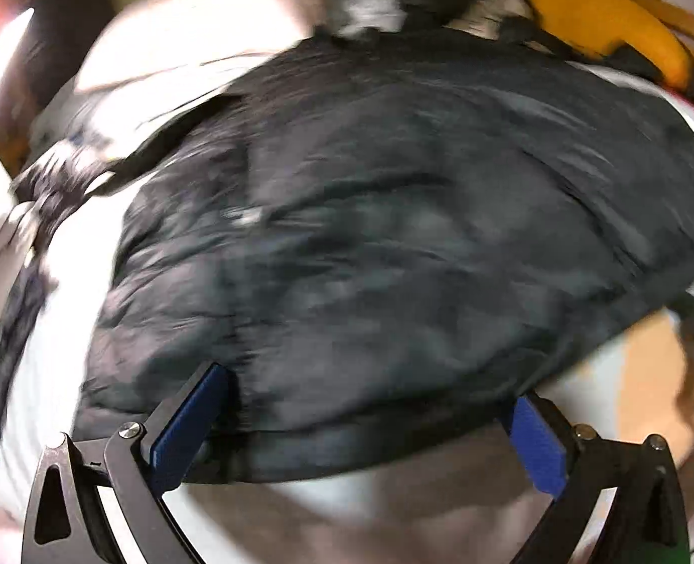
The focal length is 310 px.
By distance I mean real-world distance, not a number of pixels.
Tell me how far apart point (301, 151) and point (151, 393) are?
6.23 inches

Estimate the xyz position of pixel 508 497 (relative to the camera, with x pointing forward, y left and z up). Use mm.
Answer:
(74, -53, -73)

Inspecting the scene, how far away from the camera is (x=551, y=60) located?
0.966ft

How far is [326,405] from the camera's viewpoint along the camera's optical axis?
0.095 meters

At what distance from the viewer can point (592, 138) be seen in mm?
134

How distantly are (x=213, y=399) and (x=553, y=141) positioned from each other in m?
0.217

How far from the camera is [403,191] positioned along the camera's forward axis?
0.145 m

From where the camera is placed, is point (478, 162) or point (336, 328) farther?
point (478, 162)

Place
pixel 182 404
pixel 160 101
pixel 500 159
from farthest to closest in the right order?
pixel 160 101
pixel 500 159
pixel 182 404

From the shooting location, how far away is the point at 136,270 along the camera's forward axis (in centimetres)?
15.0

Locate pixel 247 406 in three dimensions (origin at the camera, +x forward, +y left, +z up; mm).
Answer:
(99, 35, -44)

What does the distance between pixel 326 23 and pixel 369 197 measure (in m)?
0.748

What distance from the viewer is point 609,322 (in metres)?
0.092

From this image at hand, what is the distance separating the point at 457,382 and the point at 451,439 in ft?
0.068

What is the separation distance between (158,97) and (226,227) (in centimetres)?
66.7

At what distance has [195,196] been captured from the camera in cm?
18.5

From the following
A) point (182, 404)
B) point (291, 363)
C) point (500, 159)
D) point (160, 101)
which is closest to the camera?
point (182, 404)

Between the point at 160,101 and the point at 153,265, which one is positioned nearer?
the point at 153,265

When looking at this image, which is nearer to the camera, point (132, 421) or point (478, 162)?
point (132, 421)

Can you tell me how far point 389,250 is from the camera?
132 millimetres

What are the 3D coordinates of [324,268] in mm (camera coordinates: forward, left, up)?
(130, 10, 5)

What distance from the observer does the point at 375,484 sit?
0.088 metres

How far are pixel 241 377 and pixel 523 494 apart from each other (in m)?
0.108
